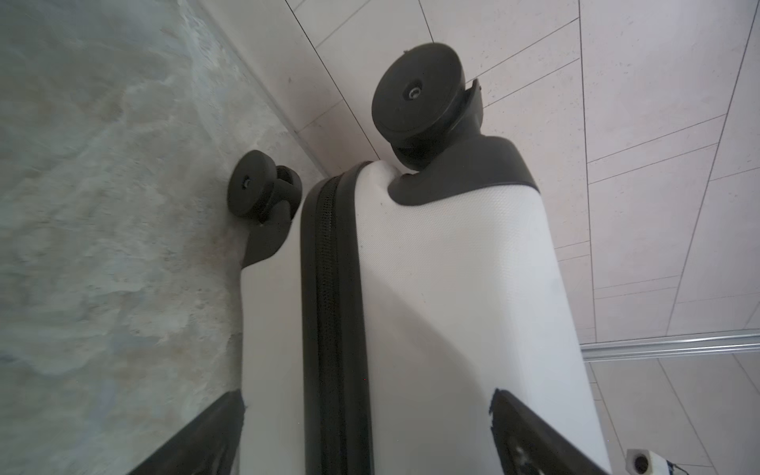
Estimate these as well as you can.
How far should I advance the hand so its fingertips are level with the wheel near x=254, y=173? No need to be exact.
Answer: Around 7 in forward.
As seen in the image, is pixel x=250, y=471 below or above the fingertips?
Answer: In the image, pixel x=250, y=471 is below the fingertips.
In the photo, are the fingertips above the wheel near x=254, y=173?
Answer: No.
